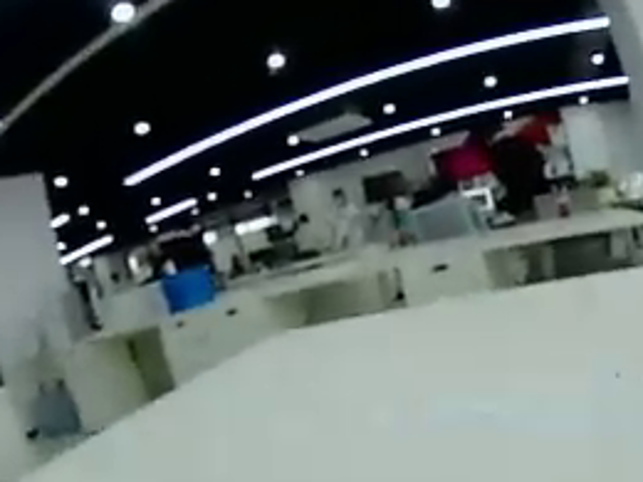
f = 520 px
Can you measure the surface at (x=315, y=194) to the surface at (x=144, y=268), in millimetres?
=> 1783 millimetres or so.
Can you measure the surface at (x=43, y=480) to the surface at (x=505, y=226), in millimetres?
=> 3130 millimetres or so.
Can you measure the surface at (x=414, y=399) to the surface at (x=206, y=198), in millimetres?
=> 5014 millimetres or so.
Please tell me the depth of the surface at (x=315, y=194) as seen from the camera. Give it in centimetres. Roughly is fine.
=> Its depth is about 506 centimetres.
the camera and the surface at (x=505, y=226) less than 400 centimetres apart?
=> Yes
